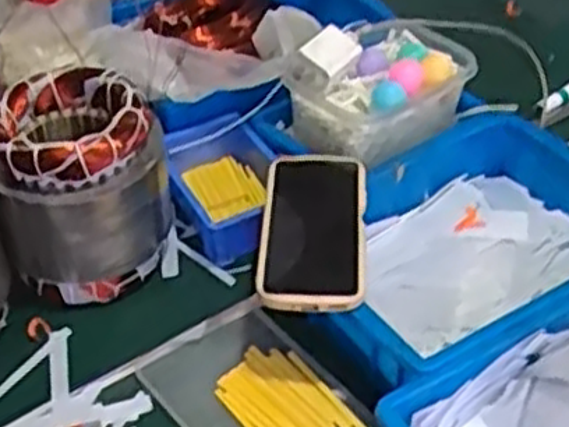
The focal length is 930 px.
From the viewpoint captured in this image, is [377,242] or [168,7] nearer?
[377,242]

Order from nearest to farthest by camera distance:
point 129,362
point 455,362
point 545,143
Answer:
point 455,362 → point 129,362 → point 545,143

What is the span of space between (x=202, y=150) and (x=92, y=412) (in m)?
0.31

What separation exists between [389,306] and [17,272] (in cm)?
33.2

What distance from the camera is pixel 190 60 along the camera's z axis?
856 mm

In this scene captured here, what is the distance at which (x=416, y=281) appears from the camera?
79.1 cm

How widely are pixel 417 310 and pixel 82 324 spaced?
0.941 feet

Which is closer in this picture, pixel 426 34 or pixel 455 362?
pixel 455 362

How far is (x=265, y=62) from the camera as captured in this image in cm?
88.3

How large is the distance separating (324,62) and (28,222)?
0.30m

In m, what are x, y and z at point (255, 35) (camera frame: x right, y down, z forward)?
(-0.029, -0.179, 0.931)

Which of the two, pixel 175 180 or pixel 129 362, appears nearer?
pixel 129 362

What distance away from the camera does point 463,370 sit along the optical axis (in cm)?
66.7

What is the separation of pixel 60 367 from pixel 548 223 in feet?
1.45

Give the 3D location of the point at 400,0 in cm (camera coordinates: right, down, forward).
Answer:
(15.2, -27.8, 122.2)

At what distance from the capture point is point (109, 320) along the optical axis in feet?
2.62

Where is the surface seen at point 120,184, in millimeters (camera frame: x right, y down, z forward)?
(-133, -23, 747)

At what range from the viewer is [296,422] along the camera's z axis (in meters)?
0.72

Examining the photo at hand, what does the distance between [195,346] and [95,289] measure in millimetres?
105

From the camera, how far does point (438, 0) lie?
121.5 centimetres

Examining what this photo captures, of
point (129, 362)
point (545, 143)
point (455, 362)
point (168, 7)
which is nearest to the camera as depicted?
point (455, 362)

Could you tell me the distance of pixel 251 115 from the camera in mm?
915

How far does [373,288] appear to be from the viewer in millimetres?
787
